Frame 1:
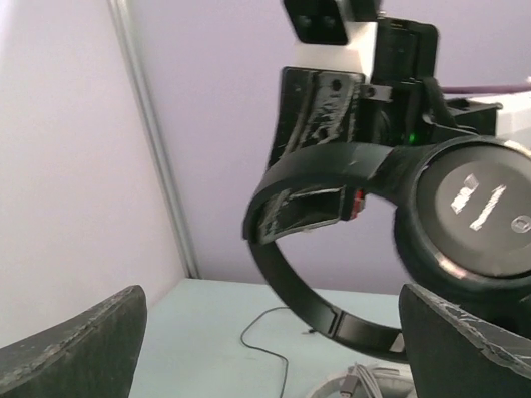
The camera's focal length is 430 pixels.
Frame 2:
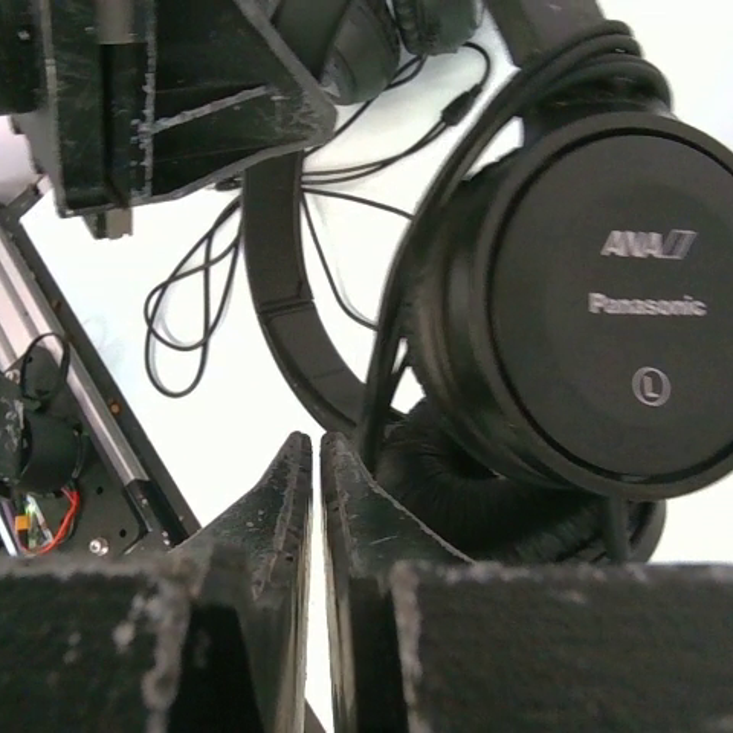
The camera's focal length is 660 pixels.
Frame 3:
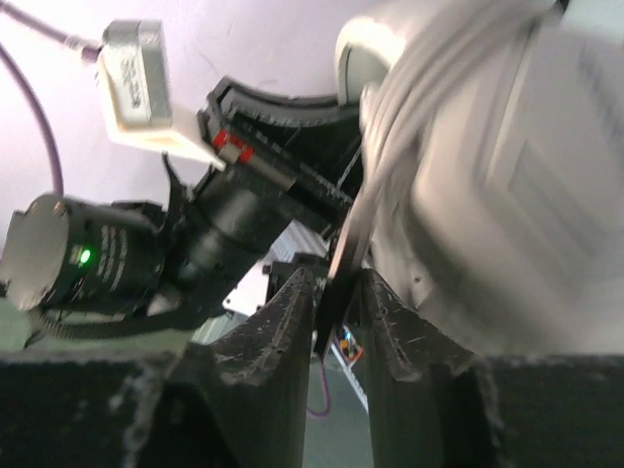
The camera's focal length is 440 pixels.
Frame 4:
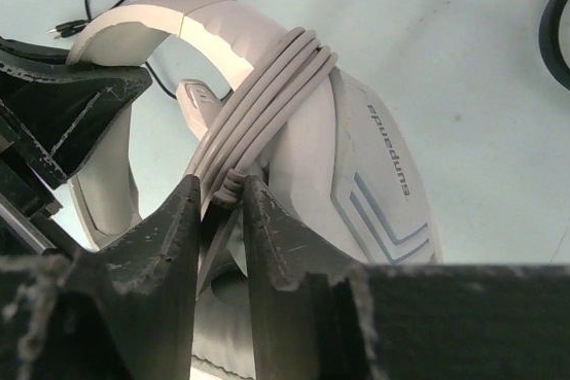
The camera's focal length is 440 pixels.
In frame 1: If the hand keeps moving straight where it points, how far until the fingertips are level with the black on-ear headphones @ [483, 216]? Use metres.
0.031
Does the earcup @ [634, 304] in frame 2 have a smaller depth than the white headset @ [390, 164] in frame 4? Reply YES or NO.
YES.
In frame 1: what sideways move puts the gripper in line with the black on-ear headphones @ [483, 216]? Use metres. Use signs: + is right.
0.081
